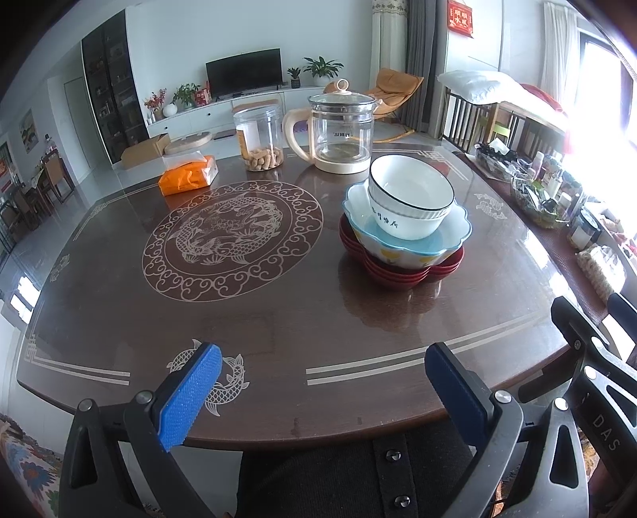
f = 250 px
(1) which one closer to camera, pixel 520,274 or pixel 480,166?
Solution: pixel 520,274
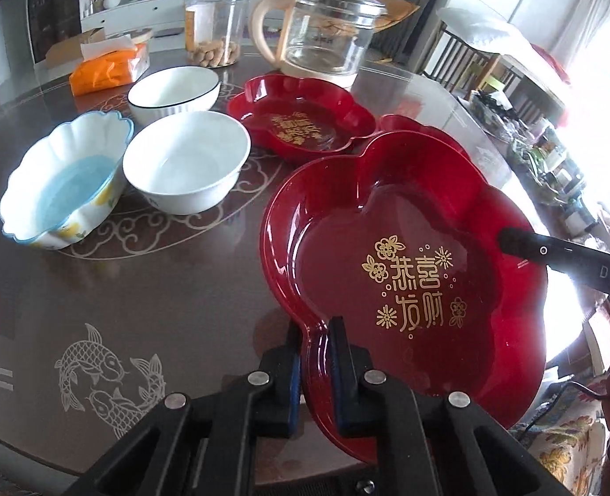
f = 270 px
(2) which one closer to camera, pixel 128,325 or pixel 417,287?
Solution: pixel 417,287
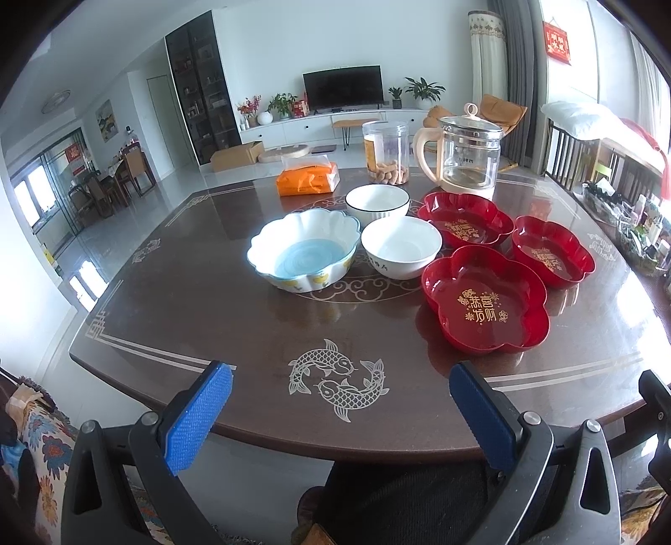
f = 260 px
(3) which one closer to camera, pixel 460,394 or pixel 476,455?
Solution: pixel 460,394
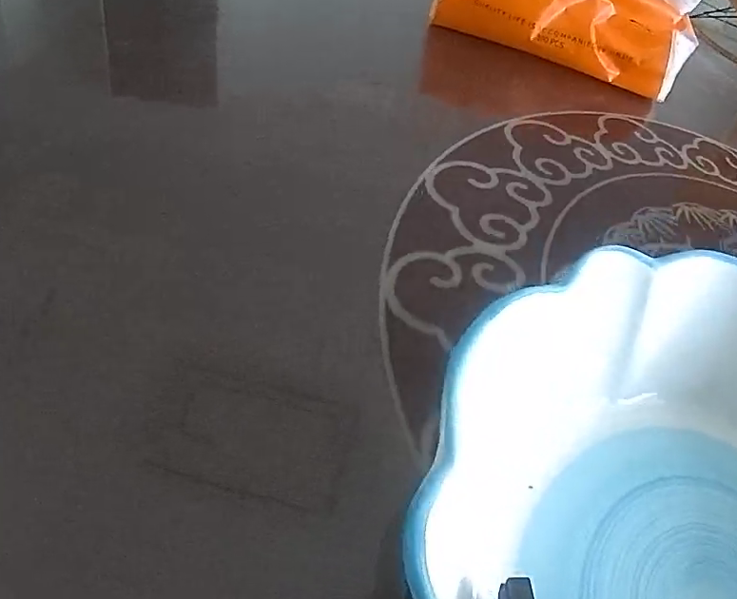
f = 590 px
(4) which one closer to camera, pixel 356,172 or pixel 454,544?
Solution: pixel 454,544
